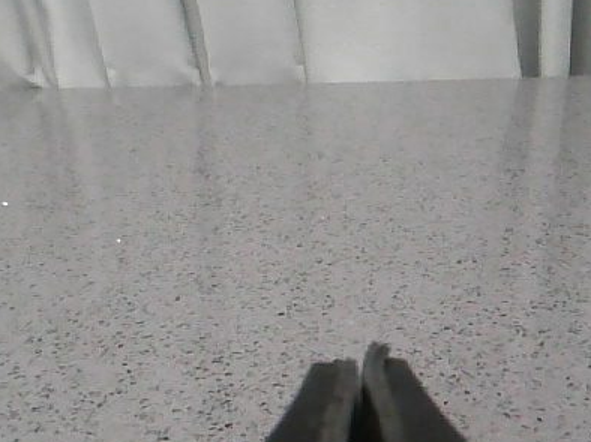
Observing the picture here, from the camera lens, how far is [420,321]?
0.289 metres

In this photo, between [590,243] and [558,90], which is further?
[558,90]

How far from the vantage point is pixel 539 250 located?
0.339 m

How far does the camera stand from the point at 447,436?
0.090 metres

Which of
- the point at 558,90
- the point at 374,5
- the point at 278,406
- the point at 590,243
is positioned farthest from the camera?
the point at 374,5

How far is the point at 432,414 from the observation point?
0.096 metres

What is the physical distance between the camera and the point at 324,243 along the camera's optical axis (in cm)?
36.3

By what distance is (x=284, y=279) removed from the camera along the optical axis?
332 mm

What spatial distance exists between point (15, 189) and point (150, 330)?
0.693ft

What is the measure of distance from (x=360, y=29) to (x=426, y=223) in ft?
1.117

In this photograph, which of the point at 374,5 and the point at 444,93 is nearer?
the point at 444,93

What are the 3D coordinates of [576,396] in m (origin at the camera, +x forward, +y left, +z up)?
(0.239, -0.094, -0.059)

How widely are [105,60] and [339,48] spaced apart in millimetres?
215

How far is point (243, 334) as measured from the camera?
0.292 m

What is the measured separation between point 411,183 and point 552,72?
0.310 m

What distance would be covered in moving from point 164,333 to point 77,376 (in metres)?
0.038

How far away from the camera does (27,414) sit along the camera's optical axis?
0.257 metres

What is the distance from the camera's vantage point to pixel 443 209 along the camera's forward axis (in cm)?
39.4

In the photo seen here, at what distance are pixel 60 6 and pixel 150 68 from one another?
9.3cm

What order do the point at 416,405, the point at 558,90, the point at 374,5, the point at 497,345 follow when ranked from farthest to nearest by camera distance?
the point at 374,5, the point at 558,90, the point at 497,345, the point at 416,405

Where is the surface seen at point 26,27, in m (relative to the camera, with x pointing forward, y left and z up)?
(0.706, 0.245, 0.177)

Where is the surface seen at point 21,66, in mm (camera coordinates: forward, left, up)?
(713, 252, 142)

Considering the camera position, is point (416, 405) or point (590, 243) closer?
point (416, 405)
